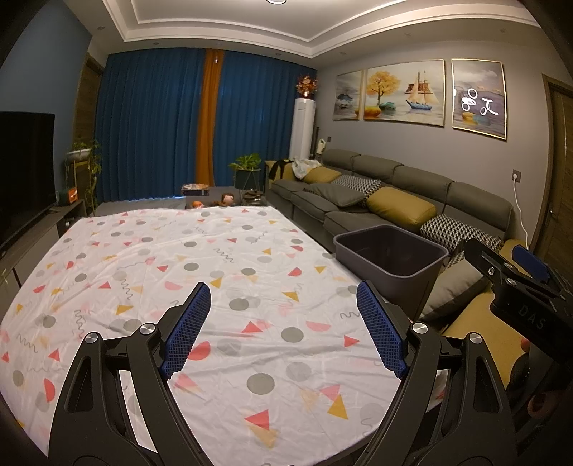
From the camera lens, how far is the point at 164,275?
35.9cm

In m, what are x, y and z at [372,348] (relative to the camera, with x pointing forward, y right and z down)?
(0.253, 0.123, 0.166)

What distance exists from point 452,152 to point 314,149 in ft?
7.629

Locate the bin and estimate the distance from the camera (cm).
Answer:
(390,258), 57.3 cm

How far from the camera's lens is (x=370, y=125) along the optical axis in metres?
2.382

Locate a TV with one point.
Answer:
(22, 169)

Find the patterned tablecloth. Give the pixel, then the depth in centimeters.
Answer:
(179, 258), 42.1 centimeters

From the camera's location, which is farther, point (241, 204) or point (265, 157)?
point (265, 157)

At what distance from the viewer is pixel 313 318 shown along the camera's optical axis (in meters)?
0.310

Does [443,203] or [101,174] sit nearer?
[443,203]

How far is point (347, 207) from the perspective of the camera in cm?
193.8

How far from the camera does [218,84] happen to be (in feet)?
8.717

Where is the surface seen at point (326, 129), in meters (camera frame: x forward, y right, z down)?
(3.195, 0.669, -1.576)

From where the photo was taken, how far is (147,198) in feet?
9.216

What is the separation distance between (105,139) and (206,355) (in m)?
3.493

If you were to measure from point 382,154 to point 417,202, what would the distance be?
3.233 feet

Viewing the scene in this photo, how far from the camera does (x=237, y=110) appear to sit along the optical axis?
2949 millimetres

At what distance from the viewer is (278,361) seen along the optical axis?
232 millimetres

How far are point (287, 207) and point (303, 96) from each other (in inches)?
80.42

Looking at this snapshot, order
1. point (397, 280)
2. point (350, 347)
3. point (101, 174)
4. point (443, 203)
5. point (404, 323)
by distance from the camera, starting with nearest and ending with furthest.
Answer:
point (404, 323) < point (350, 347) < point (397, 280) < point (443, 203) < point (101, 174)
